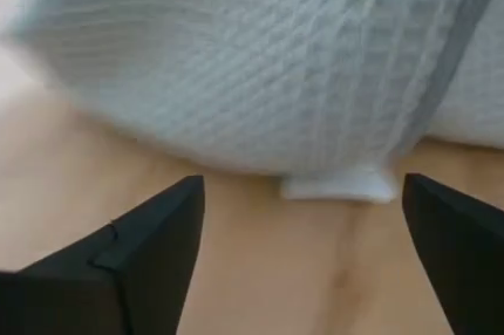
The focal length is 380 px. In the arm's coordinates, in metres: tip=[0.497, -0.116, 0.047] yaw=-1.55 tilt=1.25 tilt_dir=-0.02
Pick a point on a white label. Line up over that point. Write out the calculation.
White label: pixel (339, 186)
Going straight down, the gripper lands at: (282, 283)
Error right in the image ≈ 0.025 m
Error up in the image ≈ 0.042 m
Image right, in the arm's axes = (cos(yaw), sin(yaw)) = (cos(-1.55), sin(-1.55)) = (0.021, -1.000)
Image up, in the arm's axes = (-sin(yaw), cos(yaw)) = (1.000, 0.021)
Move = error right * image right + error up * image up = 0.025 * (0.021, -1.000) + 0.042 * (1.000, 0.021) = (0.043, -0.024) m
New position = tip + move = (0.497, -0.116) + (0.043, -0.024) = (0.540, -0.140) m
Distance to move = sqrt(0.043^2 + (-0.024)^2) = 0.049 m
Lined up already (within 0.02 m)? 0.049 >= 0.02, so no
